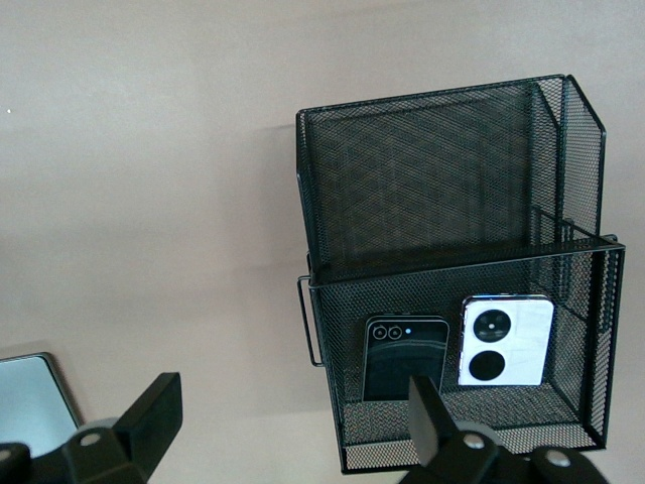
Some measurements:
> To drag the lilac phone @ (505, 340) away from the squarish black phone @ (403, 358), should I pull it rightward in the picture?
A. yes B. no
A
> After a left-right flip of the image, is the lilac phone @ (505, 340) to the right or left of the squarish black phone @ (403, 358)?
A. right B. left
B
